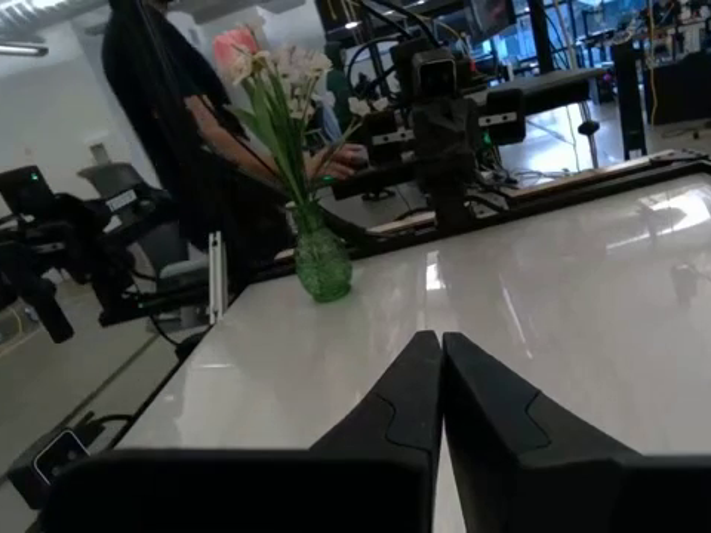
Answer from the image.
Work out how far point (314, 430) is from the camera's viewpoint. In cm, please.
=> Around 39.4 cm.
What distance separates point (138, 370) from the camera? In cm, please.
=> It's roughly 286.7 cm from the lens.
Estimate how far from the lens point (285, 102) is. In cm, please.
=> Somewhere near 53.1 cm.
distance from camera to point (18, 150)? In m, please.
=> 4.714 m.
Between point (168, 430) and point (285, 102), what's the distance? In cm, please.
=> The distance is about 35.3 cm.
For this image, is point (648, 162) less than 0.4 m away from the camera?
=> Nope
